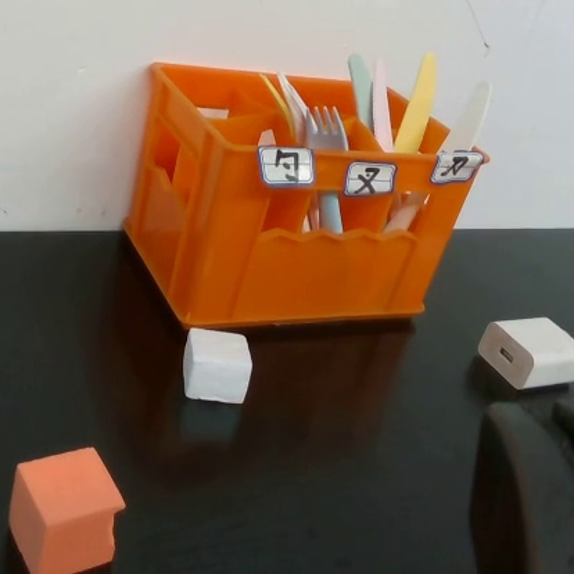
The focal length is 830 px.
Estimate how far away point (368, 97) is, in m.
0.584
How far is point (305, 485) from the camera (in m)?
0.447
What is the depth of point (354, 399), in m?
0.537
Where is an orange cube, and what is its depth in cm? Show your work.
Location: (65, 497)
Edge pixels: (10, 527), (122, 500)
Size in pixels = √((122 − 10)² + (527 − 500)²) = 115 px
Actual size ≈ 5.3 cm
Distance from the camera = focal length × actual size / size in pixels = 830 × 5.3 / 115 = 38.3 cm
